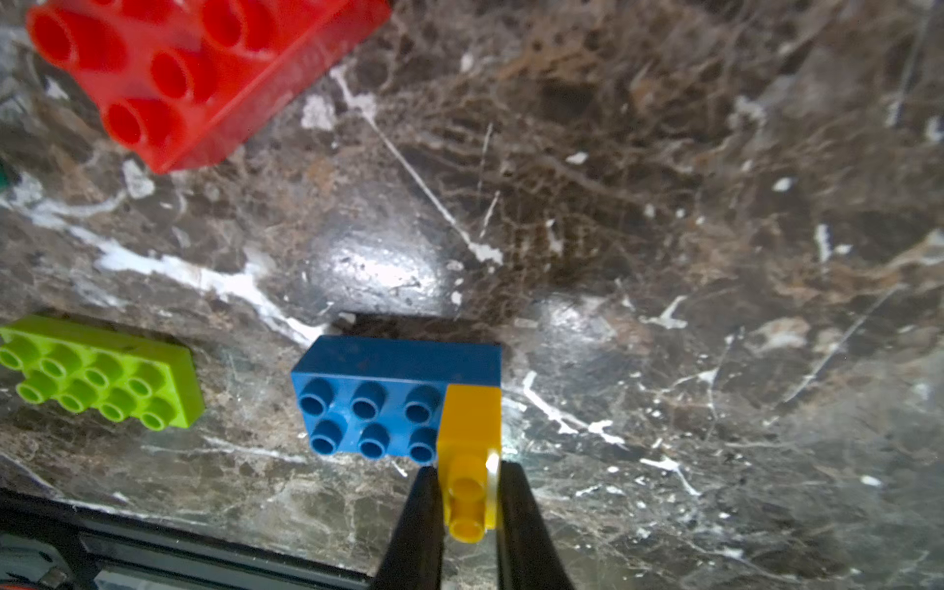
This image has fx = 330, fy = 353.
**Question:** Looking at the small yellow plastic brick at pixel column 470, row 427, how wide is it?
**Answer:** Roughly 0.015m

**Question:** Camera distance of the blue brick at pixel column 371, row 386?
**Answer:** Roughly 0.099m

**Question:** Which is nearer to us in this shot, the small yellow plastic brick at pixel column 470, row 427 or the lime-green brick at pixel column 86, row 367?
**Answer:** The small yellow plastic brick

